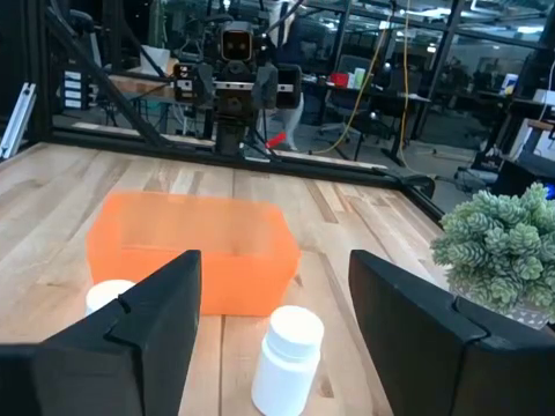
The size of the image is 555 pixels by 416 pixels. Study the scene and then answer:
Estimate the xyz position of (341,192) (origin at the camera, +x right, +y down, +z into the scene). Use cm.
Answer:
(12.1, -3.0, 73.1)

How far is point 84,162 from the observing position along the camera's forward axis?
0.627 metres

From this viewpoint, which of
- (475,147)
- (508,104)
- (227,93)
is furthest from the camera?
(475,147)

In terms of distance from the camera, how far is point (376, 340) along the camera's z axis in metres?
0.091

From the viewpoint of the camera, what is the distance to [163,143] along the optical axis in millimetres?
731

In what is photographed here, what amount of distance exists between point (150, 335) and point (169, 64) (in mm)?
2024

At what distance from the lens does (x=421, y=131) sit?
4.146 meters

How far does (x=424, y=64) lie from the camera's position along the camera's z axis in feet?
12.754

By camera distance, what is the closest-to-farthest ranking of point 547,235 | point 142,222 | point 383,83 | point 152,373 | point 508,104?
1. point 152,373
2. point 547,235
3. point 142,222
4. point 508,104
5. point 383,83

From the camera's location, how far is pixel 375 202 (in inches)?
27.94

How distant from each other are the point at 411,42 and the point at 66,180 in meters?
4.017

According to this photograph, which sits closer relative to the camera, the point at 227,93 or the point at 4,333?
the point at 4,333

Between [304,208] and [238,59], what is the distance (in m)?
0.251

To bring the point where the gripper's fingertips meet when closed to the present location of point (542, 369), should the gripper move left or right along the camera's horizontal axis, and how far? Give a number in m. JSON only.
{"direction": "right", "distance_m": 0.030}

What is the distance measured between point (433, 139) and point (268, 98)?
4.068 meters

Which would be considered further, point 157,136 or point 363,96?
point 363,96

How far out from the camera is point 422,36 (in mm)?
3830

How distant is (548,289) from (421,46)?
408.3 cm

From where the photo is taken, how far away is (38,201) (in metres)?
0.470

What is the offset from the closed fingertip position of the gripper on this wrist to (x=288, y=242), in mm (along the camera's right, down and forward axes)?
(8, 14, 247)

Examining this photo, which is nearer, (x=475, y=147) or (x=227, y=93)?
(x=227, y=93)

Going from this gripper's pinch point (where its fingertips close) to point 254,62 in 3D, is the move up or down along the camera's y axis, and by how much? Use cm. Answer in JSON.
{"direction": "up", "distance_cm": 23.0}

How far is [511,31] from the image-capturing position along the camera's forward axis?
12.844ft

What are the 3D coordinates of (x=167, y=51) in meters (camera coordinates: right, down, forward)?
(-0.567, -0.802, 1.878)

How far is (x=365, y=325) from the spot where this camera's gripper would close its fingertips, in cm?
2.7

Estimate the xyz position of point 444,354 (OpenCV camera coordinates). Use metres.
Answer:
(0.029, 0.025, 0.067)

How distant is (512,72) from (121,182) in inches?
176.27
